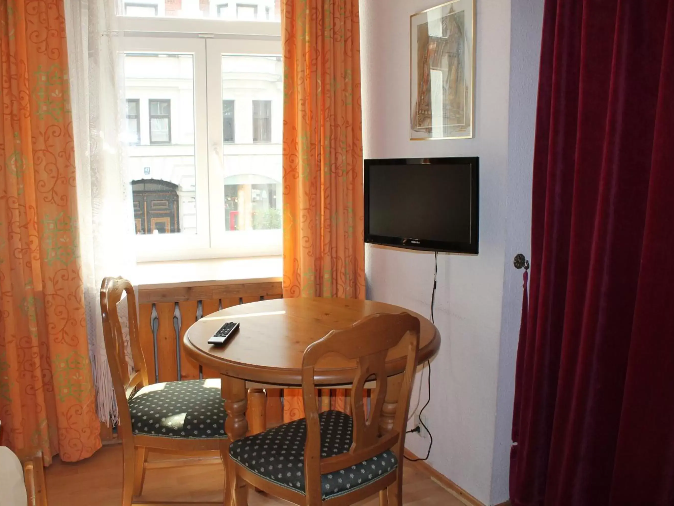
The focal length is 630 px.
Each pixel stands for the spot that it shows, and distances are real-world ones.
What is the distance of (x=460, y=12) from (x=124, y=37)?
1689mm

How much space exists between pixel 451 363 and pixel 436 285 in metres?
0.35

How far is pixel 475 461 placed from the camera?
266cm

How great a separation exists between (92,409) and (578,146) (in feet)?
8.14

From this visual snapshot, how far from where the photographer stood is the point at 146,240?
3566mm

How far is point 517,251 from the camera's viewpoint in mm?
2454

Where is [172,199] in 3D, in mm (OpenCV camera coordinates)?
(-940, -303, 3575)

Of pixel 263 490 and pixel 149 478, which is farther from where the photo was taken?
pixel 149 478

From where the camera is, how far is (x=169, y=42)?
344 cm

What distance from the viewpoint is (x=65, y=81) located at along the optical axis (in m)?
2.86

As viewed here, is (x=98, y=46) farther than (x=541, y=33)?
Yes

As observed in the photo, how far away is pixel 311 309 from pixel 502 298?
78cm

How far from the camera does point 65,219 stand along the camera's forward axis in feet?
9.54

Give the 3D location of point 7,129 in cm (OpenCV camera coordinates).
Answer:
(-148, -55, 278)

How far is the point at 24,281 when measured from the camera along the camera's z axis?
2870mm

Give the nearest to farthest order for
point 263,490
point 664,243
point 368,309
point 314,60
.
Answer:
point 664,243, point 263,490, point 368,309, point 314,60

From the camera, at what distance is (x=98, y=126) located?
9.74ft

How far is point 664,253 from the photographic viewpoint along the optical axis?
5.88ft

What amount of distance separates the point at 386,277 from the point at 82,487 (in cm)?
176

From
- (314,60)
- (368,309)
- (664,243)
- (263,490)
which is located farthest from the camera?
(314,60)

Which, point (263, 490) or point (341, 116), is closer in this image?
point (263, 490)

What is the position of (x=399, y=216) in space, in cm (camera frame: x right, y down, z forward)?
(28, -16, 281)

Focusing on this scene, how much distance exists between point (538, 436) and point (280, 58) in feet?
8.14
